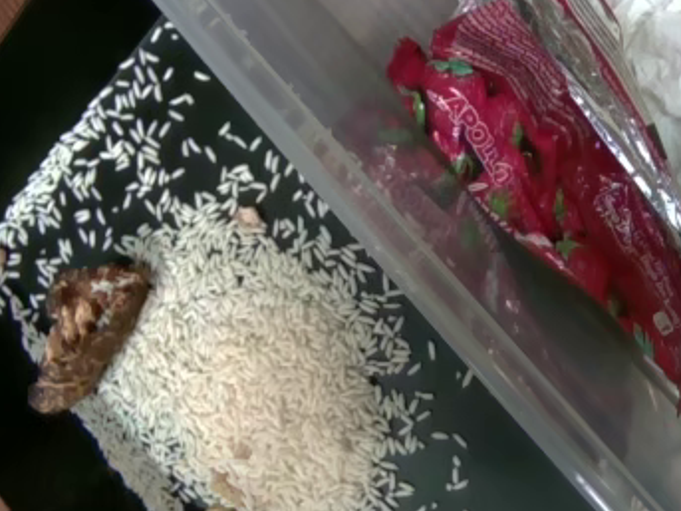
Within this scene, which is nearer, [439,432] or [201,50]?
[201,50]

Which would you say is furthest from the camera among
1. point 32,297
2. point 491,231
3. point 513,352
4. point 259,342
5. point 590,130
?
point 32,297

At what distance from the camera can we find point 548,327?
169mm

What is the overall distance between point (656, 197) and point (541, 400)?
2.68 inches

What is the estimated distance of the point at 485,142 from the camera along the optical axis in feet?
0.61

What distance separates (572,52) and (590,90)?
0.036ft

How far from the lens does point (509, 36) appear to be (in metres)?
0.16

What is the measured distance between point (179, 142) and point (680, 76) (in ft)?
0.59

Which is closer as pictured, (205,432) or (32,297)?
(205,432)

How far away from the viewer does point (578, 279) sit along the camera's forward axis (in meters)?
0.15

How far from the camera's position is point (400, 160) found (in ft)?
0.60

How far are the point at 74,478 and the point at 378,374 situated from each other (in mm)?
134

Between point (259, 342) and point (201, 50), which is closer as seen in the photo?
point (201, 50)

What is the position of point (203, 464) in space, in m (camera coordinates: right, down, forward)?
(-0.053, 0.083, 0.263)

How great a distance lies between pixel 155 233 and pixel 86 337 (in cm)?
4.6

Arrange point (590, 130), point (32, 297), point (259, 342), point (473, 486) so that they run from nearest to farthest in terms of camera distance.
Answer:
point (590, 130) → point (473, 486) → point (259, 342) → point (32, 297)

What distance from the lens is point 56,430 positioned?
28.5 cm

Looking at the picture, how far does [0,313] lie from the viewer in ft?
0.99

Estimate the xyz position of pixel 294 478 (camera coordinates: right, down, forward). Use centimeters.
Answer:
(-1.7, 8.4, 24.7)

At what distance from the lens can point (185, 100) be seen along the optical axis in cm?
25.8

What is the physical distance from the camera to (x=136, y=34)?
263 millimetres

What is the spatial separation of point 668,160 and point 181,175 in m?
0.18

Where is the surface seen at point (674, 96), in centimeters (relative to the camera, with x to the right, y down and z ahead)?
(8.9, -4.3, 16.2)
